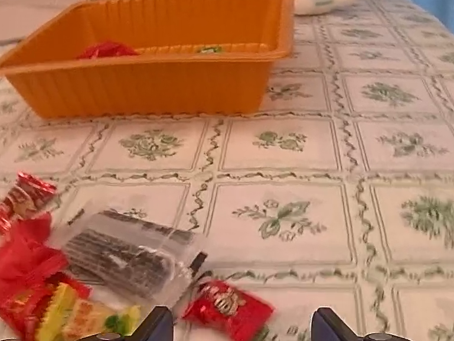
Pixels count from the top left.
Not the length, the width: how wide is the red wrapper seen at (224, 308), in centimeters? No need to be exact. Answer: 2
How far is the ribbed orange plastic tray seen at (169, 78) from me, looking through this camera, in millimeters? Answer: 335
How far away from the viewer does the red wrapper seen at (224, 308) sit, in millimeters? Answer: 195
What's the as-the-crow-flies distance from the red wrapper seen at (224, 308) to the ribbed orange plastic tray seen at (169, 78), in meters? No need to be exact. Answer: 0.21
